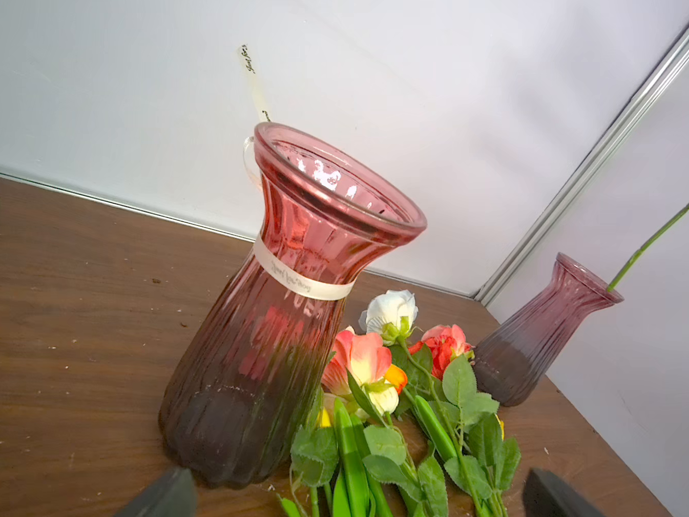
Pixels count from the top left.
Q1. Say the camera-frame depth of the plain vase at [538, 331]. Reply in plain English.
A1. It's roughly 18.8 inches from the lens.

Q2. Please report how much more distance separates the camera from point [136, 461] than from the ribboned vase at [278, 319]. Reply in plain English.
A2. Point [136, 461] sits 1.5 inches further back.

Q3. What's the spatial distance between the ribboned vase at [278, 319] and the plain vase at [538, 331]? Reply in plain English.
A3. 16.9 inches or so.

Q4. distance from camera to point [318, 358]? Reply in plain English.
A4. 8.4 inches or so.

